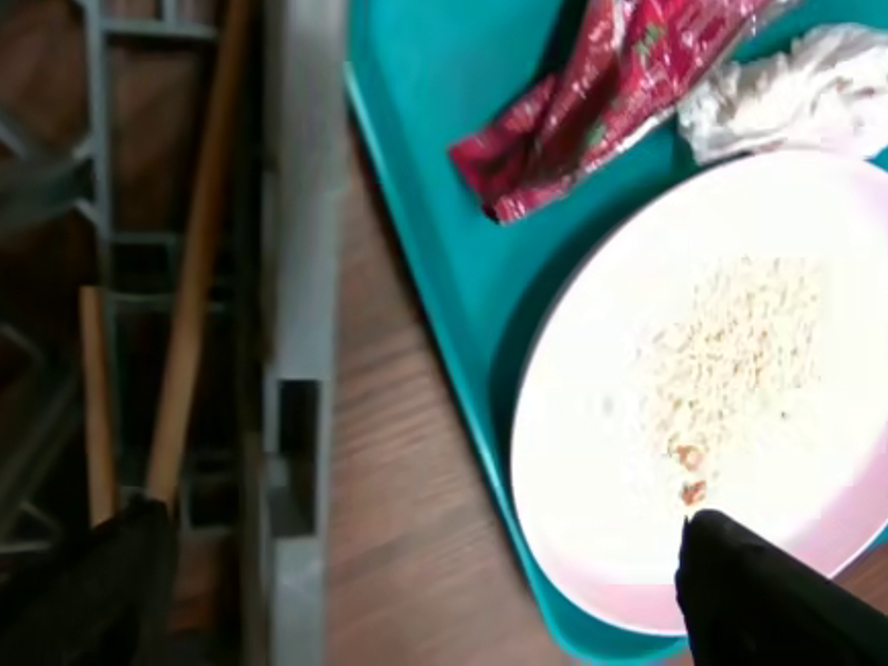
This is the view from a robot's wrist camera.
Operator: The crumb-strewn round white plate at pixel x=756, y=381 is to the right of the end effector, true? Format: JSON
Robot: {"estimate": true}
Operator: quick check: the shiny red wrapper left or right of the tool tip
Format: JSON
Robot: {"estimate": "right"}
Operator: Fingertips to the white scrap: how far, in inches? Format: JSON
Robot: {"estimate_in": 7.2}
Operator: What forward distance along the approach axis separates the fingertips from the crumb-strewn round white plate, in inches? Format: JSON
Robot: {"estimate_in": 5.5}
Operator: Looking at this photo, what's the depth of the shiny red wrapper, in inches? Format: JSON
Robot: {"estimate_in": 7.1}
